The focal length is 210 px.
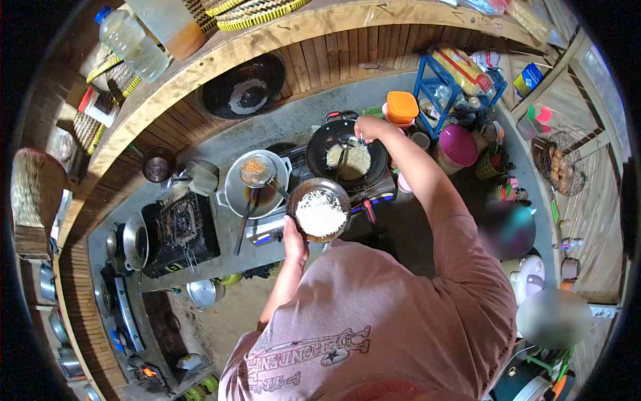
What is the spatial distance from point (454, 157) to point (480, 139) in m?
0.205

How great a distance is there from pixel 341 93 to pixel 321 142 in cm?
27.2

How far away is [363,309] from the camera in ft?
0.891

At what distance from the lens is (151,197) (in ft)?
3.369

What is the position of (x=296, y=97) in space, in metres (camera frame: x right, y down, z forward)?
(-0.113, -0.473, 0.780)

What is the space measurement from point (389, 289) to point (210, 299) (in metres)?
1.703

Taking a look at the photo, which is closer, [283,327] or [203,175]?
[283,327]

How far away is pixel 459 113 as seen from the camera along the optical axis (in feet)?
2.669

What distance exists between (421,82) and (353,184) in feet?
2.109

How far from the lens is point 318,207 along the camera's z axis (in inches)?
24.09

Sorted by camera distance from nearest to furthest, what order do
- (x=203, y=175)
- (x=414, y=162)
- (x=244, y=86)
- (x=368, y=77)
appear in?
(x=414, y=162) < (x=244, y=86) < (x=368, y=77) < (x=203, y=175)

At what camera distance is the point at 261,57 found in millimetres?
467

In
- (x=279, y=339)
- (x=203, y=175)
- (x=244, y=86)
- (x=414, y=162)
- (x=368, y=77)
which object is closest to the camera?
(x=279, y=339)

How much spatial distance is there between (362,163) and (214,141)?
69.8cm

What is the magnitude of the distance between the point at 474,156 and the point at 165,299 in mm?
3003

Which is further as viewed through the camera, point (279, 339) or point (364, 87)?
point (364, 87)

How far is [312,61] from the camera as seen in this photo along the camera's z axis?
61.8 centimetres

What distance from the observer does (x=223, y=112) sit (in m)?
0.585

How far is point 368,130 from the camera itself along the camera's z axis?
0.531 metres

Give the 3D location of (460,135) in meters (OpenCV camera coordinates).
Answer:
(0.647, -0.346, 0.768)

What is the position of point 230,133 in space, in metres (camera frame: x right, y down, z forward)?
(-0.433, -0.350, 0.844)

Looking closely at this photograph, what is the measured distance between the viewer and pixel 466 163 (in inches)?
29.93
